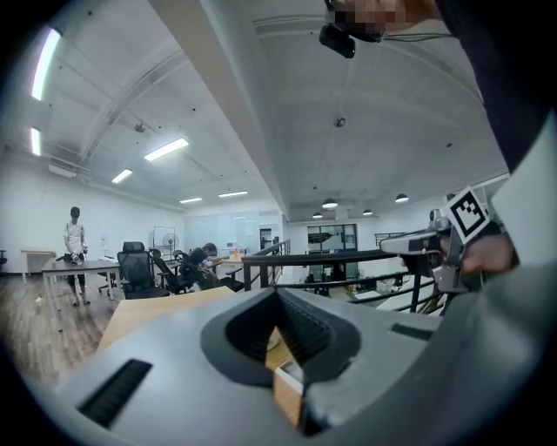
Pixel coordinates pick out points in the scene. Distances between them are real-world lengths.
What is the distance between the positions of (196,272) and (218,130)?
9.558ft

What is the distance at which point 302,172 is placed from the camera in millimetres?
4607

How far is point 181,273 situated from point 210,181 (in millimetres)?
3973

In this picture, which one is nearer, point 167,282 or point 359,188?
point 167,282

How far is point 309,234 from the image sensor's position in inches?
273.95

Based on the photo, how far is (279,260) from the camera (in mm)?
1020

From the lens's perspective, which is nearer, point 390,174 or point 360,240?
point 390,174

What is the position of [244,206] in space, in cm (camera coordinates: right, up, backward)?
(-156.7, 78.5, -584.4)

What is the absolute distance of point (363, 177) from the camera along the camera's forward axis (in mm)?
4830

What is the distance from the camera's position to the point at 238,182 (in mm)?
5183

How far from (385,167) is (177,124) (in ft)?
21.704

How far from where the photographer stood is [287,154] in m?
3.638

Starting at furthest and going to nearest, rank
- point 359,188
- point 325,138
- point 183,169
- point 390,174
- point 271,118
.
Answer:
point 359,188, point 390,174, point 183,169, point 325,138, point 271,118

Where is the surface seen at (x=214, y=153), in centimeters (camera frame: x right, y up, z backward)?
(-179.6, 195.5, -322.7)

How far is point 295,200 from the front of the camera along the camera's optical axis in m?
6.950

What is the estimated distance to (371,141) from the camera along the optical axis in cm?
285.9

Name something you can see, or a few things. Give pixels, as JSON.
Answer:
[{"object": "case", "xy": [292, 375]}]

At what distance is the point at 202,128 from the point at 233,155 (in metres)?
1.241
